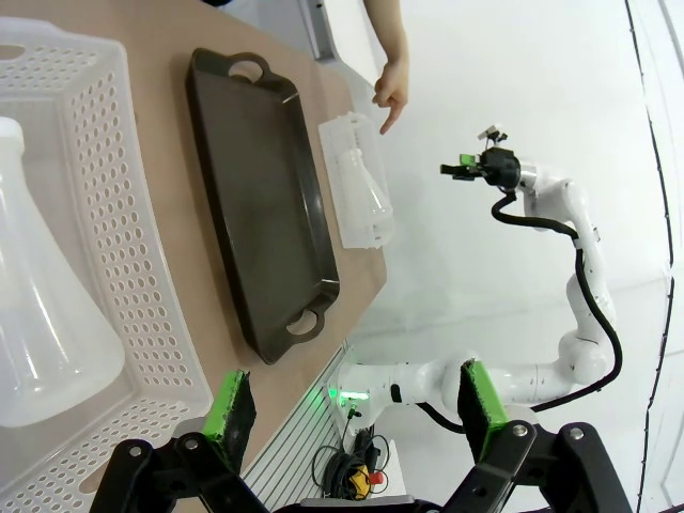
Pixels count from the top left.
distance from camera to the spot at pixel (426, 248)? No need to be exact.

1.73 meters

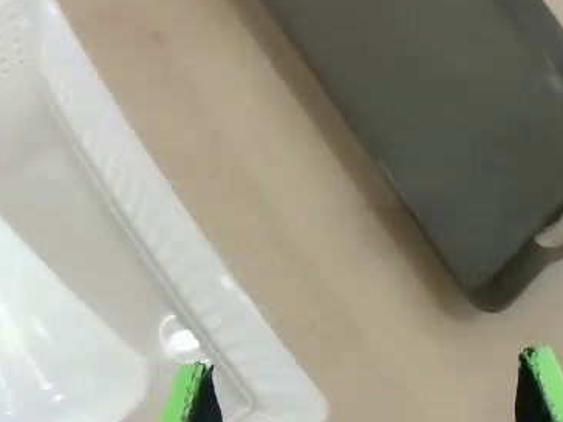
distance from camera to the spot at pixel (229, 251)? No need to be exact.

0.36 meters

